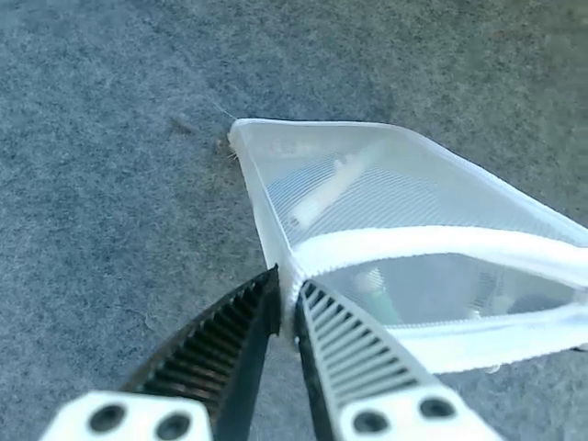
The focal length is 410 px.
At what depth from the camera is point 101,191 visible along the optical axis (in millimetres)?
294

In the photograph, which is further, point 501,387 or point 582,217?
point 582,217

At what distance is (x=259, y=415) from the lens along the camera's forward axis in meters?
0.29

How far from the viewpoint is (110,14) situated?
312mm

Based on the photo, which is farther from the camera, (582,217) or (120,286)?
(582,217)

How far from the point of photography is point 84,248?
288 mm

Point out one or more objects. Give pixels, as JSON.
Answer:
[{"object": "mesh pouch", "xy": [395, 184]}]

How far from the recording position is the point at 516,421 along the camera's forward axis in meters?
0.30

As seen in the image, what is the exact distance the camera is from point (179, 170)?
302 mm

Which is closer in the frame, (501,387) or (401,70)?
(501,387)

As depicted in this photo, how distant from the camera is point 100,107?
30.2 centimetres

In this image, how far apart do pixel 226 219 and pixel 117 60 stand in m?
0.14

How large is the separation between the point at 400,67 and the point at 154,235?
22.9 cm

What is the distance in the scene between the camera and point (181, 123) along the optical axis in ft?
1.01

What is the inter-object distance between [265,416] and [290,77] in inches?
9.75

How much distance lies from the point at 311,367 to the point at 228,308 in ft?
0.09

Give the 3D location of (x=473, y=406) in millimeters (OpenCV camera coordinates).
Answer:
(130, 135, 301)

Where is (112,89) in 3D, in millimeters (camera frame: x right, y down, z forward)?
(-132, -95, 305)
